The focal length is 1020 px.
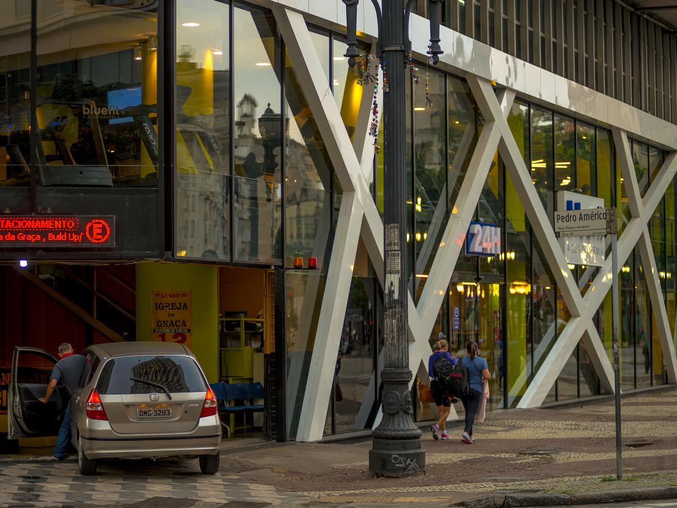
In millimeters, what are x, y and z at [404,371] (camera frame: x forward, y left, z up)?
(13055, -852, -1512)

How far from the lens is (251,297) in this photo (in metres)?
19.8

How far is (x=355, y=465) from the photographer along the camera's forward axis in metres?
14.5

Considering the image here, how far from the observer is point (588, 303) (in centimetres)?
2658

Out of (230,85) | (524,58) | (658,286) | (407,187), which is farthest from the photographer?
(658,286)

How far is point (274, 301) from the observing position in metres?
16.8

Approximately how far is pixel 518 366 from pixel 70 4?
13.9 meters

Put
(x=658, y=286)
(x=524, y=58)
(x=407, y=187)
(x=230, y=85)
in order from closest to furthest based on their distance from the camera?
(x=230, y=85)
(x=407, y=187)
(x=524, y=58)
(x=658, y=286)

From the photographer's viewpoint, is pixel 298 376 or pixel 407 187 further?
pixel 407 187

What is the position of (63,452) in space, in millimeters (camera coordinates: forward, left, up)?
(14172, 3837, -2774)

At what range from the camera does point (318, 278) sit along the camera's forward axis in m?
17.5

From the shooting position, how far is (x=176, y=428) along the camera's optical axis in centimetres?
1244

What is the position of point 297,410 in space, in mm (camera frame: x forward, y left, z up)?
(16969, 683, -2606)

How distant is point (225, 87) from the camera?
629 inches

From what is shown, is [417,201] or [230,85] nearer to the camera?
[230,85]

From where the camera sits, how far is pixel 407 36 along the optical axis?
1355 centimetres

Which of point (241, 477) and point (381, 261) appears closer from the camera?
point (241, 477)

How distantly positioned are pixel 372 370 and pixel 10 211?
7425 millimetres

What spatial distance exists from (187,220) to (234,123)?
2035 mm

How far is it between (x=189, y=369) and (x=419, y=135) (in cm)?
928

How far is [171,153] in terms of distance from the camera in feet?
48.3

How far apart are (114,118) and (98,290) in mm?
7225

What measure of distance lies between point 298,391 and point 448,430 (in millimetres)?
4227
